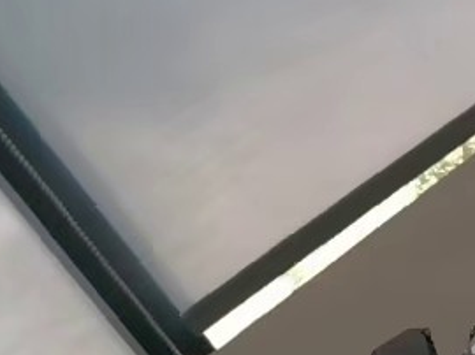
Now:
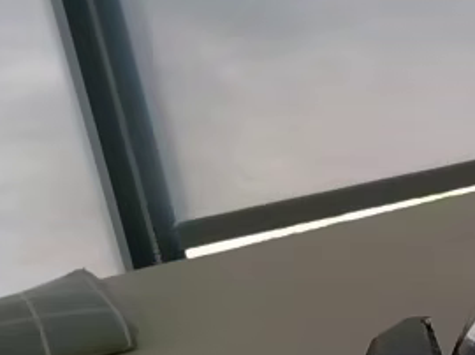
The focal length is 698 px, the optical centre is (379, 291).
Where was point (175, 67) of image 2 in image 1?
[115, 169]
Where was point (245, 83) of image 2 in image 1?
[187, 154]
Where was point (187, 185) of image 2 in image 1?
[176, 273]
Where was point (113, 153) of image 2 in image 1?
[94, 274]
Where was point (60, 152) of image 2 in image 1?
[46, 293]
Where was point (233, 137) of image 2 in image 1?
[198, 210]
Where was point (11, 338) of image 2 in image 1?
out of view
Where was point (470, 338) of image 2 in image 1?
on the gripper
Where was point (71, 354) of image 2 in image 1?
out of view
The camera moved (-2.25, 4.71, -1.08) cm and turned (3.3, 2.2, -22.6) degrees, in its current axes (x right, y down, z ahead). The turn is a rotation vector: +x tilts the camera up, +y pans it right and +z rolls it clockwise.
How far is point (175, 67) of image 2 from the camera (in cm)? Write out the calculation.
Match in image 1: (115, 169)
Lens distortion: small
Corrected for the turn = (115, 169) rotated by (-3.3, -2.2, 22.6) degrees = (148, 111)
Parallax in y = 111 - 67 = 44 px
Pixels from centre = 111 - 291 = -180 px
Depth = (focal length · move down - pixels from centre · move ahead) / parallax = (698 · 4.71 - (-180) · (-1.08)) / 44 = (3287.58 - 194.4) / 44 = 3093.18 / 44 = 70.3 cm
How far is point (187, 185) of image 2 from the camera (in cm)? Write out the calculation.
Match in image 1: (176, 273)
Lens distortion: small
Corrected for the turn = (176, 273) rotated by (-3.3, -2.2, 22.6) degrees = (163, 230)
Parallax in y = 230 - 185 = 45 px
Pixels from centre = 230 - 291 = -61 px
Depth = (focal length · move down - pixels from centre · move ahead) / parallax = (698 · 4.71 - (-61) · (-1.08)) / 45 = (3287.58 - 65.88) / 45 = 3221.7 / 45 = 71.6 cm
